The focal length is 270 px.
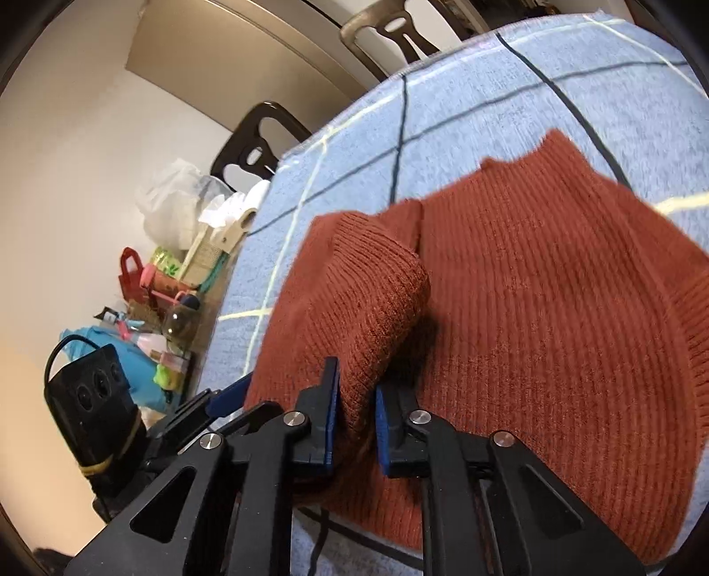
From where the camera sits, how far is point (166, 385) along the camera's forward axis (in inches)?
20.18

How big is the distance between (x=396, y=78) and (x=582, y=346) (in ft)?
1.40

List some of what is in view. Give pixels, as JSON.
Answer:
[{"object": "sweater", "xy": [377, 287]}]

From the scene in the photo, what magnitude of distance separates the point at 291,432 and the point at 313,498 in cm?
4.7

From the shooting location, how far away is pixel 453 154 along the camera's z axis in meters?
0.18

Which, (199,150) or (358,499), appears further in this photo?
(199,150)

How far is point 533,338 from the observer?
84 mm

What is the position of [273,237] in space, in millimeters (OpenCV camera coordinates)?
(-111, -86, 367)

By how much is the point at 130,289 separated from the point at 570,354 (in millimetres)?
1001

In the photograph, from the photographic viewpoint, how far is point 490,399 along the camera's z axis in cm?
8.8

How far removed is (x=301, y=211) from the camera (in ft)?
1.11

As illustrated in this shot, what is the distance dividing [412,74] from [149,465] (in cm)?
51.2

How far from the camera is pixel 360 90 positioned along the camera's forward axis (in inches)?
31.61

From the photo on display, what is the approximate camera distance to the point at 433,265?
5.42 inches

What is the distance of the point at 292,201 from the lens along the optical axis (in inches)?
14.98

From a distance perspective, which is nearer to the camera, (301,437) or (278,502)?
(278,502)

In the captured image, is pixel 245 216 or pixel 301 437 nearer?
pixel 301 437

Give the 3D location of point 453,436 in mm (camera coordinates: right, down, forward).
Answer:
(28, 38, 66)
